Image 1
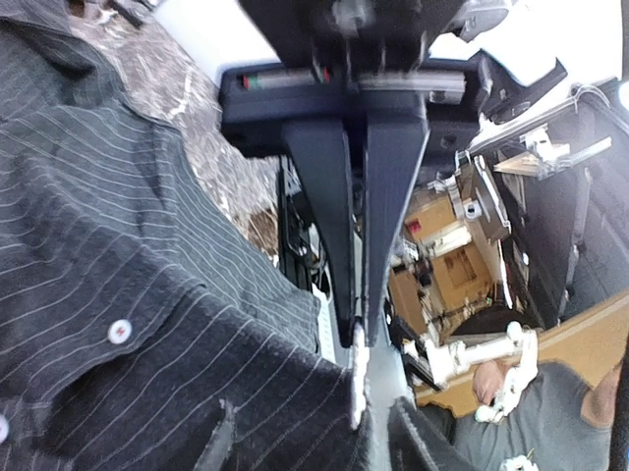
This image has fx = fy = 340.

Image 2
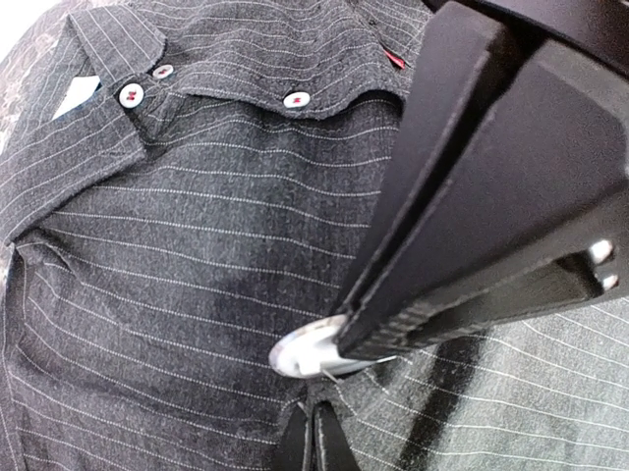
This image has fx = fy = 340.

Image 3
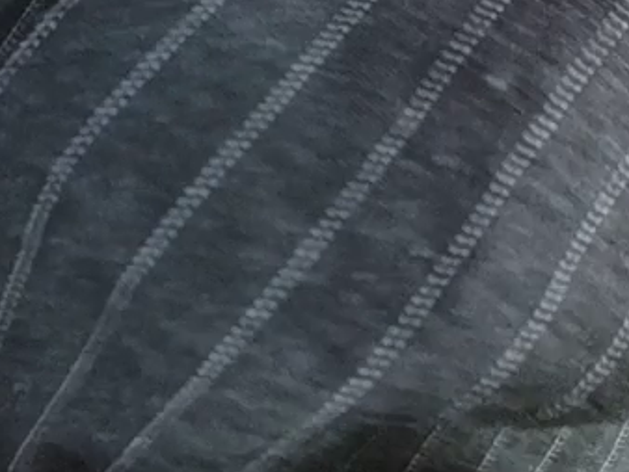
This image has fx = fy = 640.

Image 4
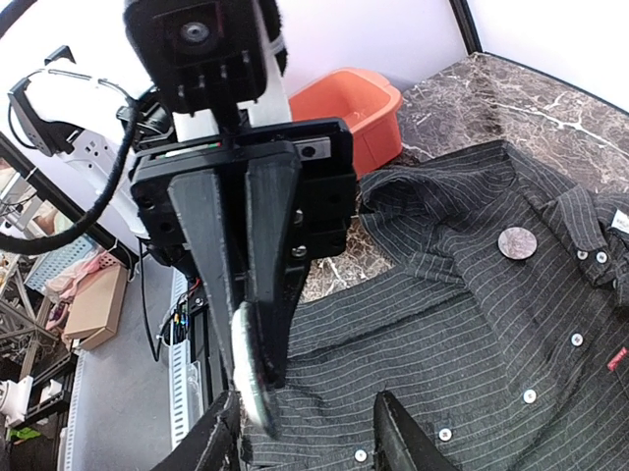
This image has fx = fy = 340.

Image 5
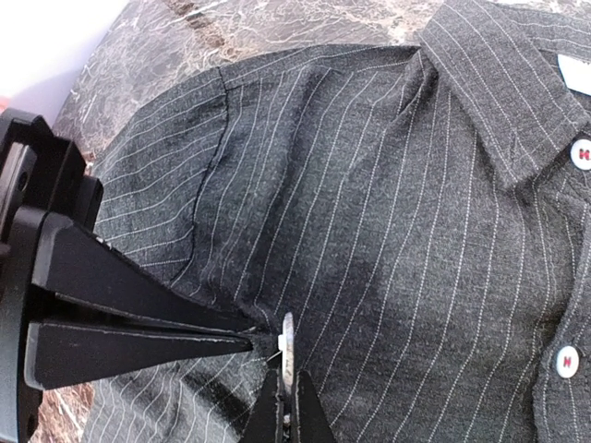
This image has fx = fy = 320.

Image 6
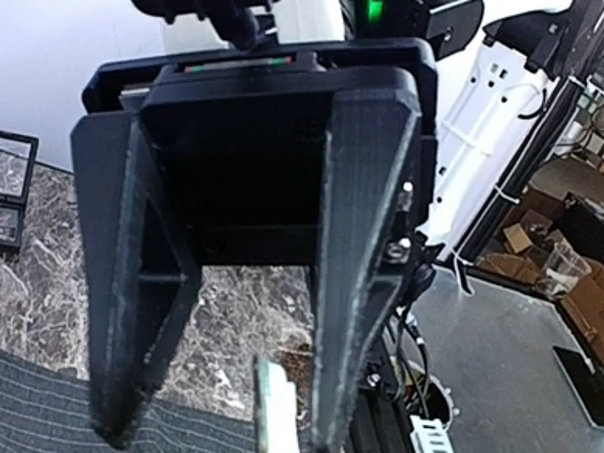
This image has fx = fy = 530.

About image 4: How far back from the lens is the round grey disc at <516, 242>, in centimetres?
31.1cm
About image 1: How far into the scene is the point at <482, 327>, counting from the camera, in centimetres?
239.8cm
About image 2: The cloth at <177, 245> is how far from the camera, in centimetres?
12.2cm
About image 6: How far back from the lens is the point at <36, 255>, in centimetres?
46.0cm
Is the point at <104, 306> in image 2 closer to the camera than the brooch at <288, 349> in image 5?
no
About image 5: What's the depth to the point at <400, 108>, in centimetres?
12.0cm
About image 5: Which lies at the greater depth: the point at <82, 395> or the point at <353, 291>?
the point at <82, 395>
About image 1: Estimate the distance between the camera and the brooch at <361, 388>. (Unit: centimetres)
10.7cm
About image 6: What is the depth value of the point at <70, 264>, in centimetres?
47.4cm
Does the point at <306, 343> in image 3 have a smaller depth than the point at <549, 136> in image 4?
yes
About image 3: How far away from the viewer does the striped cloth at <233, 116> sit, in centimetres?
8.7cm
